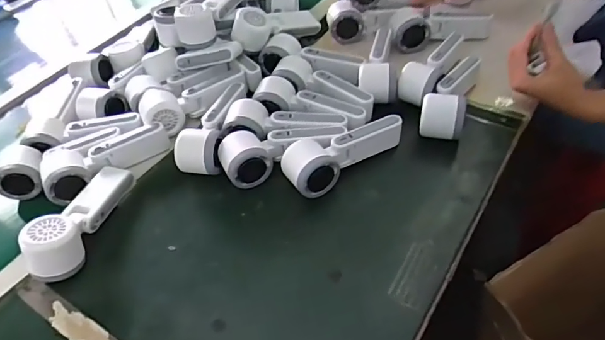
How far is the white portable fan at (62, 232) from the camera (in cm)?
54.0
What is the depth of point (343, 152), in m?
0.56
